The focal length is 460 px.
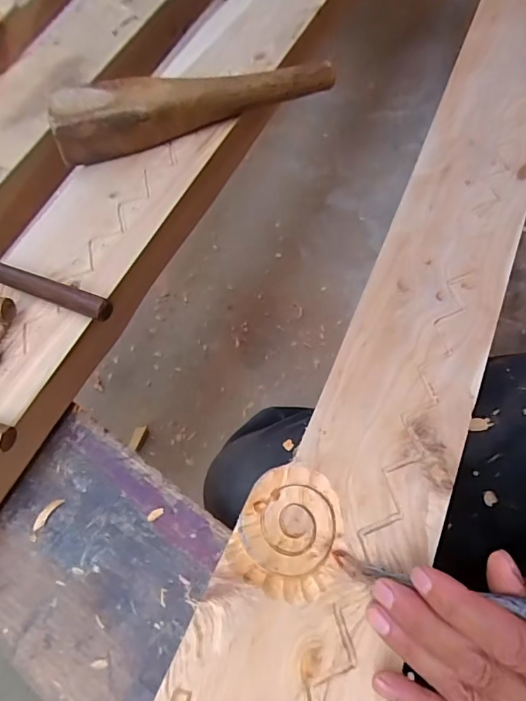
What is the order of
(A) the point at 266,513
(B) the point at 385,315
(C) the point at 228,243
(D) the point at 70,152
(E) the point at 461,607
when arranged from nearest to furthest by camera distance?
(E) the point at 461,607, (A) the point at 266,513, (B) the point at 385,315, (D) the point at 70,152, (C) the point at 228,243

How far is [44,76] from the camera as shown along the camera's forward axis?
51.8 cm

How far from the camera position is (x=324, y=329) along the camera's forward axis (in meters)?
1.057

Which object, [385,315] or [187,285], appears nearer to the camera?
[385,315]

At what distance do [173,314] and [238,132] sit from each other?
634 mm

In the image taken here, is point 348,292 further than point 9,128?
Yes

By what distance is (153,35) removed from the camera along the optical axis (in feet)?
2.251

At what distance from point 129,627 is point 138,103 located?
42.4cm

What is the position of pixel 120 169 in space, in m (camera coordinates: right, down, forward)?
(-0.135, -0.172, 0.441)

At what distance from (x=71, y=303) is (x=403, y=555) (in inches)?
11.48

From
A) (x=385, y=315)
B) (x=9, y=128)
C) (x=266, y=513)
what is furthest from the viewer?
(x=9, y=128)

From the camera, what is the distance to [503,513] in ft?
1.207

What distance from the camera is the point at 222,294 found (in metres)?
1.107

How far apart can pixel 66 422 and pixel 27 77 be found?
1.324 ft

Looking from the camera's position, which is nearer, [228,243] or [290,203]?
[228,243]

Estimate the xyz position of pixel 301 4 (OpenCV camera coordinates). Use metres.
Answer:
(0.048, -0.427, 0.575)

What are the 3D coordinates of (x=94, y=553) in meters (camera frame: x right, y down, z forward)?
(-0.121, 0.146, 0.334)

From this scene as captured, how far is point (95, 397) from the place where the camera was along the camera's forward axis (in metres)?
0.980

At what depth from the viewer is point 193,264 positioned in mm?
1133

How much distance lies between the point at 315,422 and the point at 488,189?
0.294 m

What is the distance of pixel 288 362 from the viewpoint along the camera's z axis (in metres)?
1.019

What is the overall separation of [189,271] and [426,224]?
78.6 centimetres

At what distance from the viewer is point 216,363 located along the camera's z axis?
3.326 feet
